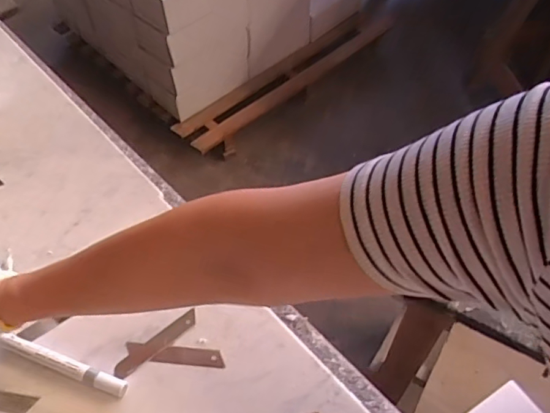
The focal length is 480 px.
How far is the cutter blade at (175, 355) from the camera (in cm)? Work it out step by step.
Edges: (127, 351), (223, 359)
True span ≈ 9.7 cm
Span in pixels = √((223 − 127)² + (359 − 351)²) = 96 px
Distance from the camera = focal length × true span ÷ span in pixels = 480 × 9.7 ÷ 96 = 48.5 cm
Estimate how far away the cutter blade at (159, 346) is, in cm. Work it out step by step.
Edges: (113, 371), (195, 311)
True span ≈ 10.3 cm
Span in pixels = √((195 − 113)² + (371 − 311)²) = 102 px
Distance from the camera = focal length × true span ÷ span in pixels = 480 × 10.3 ÷ 102 = 48.5 cm
